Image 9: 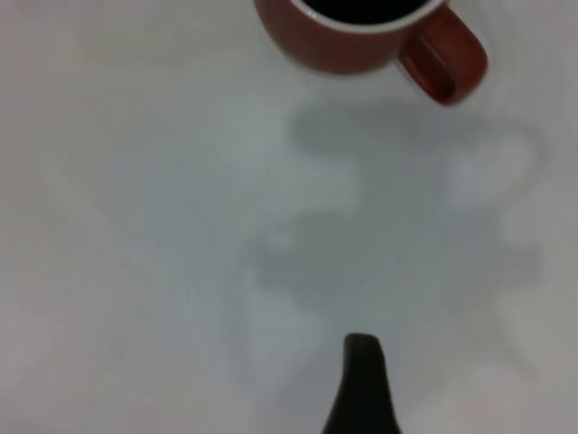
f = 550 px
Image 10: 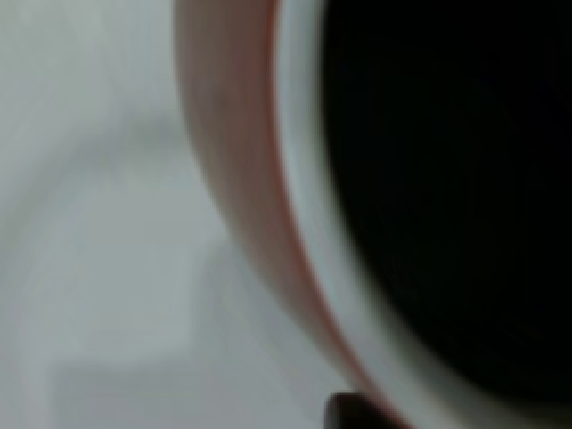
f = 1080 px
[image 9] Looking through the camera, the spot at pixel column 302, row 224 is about 31.5 centimeters away.
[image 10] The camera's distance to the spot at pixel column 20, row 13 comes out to 17.0 centimeters.
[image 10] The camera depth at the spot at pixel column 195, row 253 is 18.2 centimeters.
